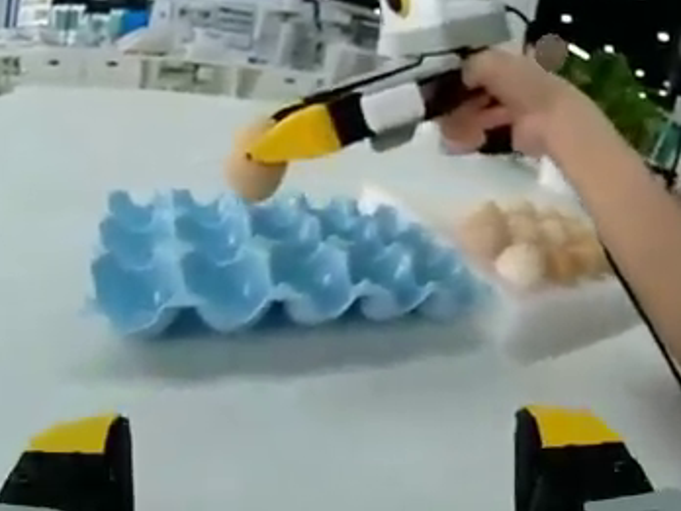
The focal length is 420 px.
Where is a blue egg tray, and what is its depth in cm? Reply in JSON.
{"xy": [229, 263], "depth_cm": 22.6}
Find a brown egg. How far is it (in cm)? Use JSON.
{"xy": [251, 179], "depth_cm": 24.1}
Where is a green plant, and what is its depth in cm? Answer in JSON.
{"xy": [603, 77], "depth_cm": 65.0}
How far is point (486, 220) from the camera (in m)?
0.309
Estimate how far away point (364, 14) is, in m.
5.160
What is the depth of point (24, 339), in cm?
17.0
